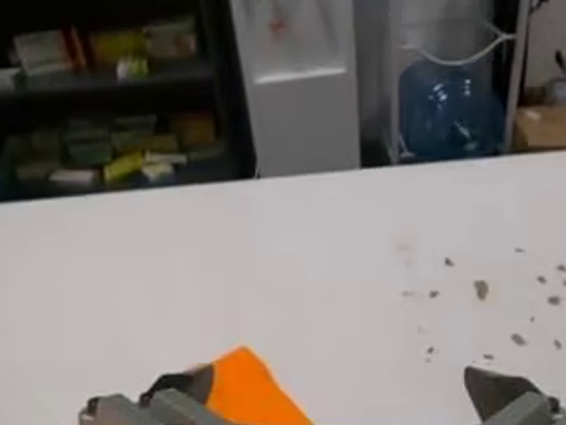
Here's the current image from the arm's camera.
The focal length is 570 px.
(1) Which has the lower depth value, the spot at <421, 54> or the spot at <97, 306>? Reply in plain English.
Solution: Closer: the spot at <97, 306>
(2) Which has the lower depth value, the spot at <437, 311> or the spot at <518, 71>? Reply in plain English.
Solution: Closer: the spot at <437, 311>
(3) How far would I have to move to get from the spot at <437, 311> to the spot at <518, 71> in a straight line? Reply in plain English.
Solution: About 4.5 feet.
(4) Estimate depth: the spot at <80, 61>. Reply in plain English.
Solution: That's 5.7 feet.
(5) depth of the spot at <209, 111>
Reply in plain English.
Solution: It's roughly 6.2 feet from the lens.
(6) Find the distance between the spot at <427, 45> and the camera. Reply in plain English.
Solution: Looks like 5.9 feet.
